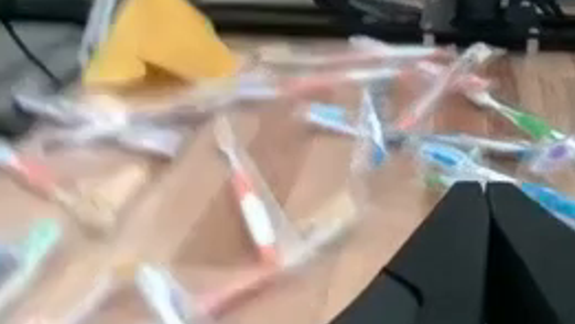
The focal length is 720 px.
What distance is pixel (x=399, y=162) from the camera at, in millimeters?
I'd estimate 502 mm.
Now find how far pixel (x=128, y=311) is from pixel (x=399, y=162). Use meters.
approx 0.211 m
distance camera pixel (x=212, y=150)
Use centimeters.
I'd estimate 53.4 cm.
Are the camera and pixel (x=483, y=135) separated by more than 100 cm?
No.
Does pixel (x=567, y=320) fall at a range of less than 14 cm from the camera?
Yes.
